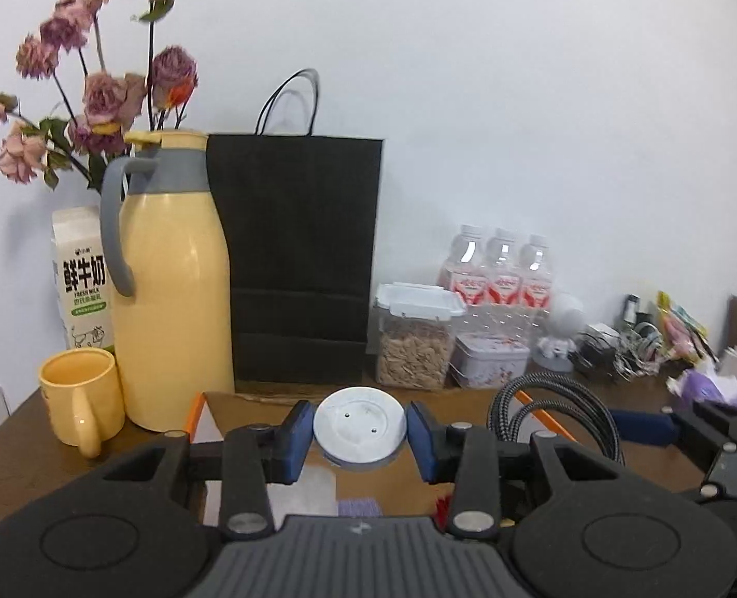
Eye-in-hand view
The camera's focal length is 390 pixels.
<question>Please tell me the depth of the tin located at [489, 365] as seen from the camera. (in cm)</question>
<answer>About 52.8 cm.</answer>
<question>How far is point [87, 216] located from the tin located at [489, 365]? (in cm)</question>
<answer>About 58.7 cm.</answer>
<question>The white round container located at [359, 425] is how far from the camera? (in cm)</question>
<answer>About 13.5 cm.</answer>
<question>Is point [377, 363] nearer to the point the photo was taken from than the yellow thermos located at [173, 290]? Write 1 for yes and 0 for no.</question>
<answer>0</answer>
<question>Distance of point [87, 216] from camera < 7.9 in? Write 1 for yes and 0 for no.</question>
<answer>0</answer>
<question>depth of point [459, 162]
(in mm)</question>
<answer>About 583 mm.</answer>
